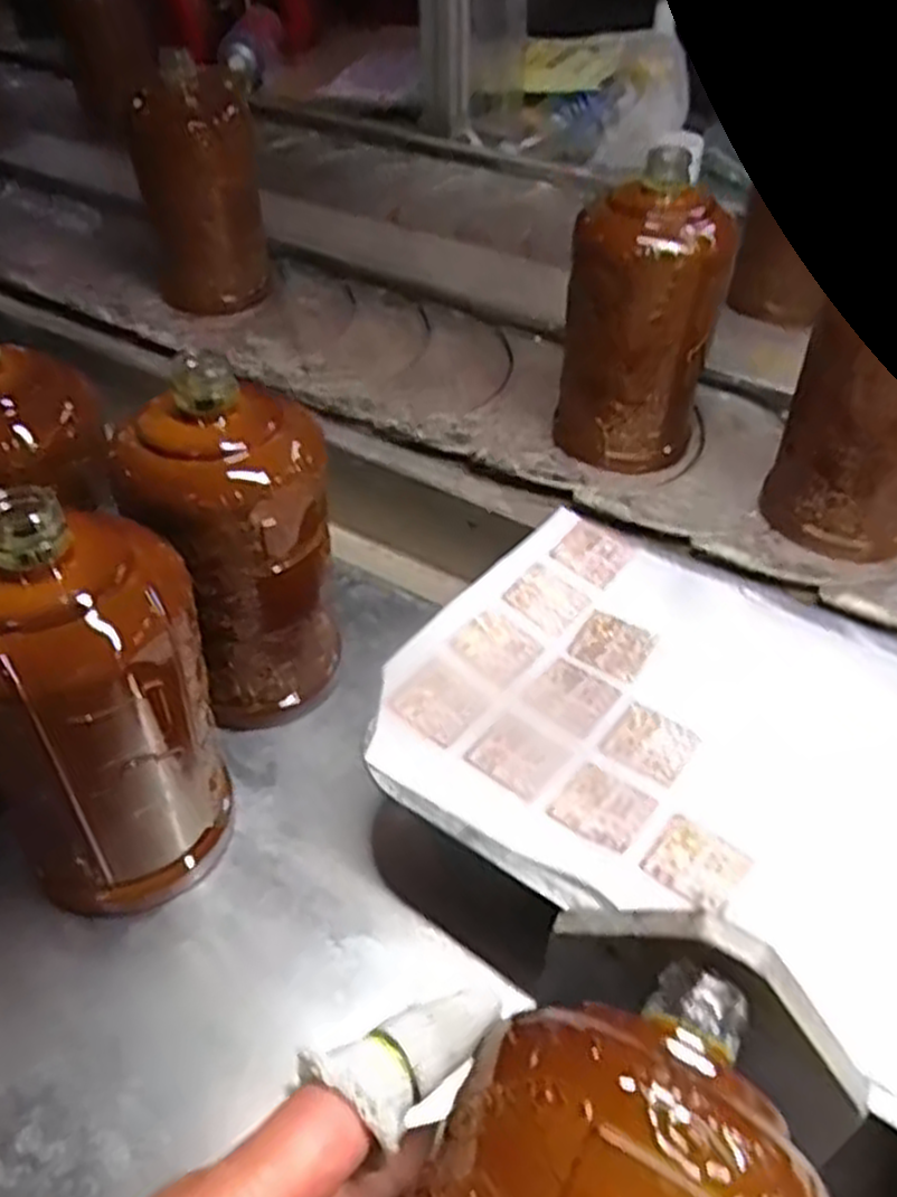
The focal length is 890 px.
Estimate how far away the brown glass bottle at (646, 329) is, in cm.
55.4
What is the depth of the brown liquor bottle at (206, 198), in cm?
72.1
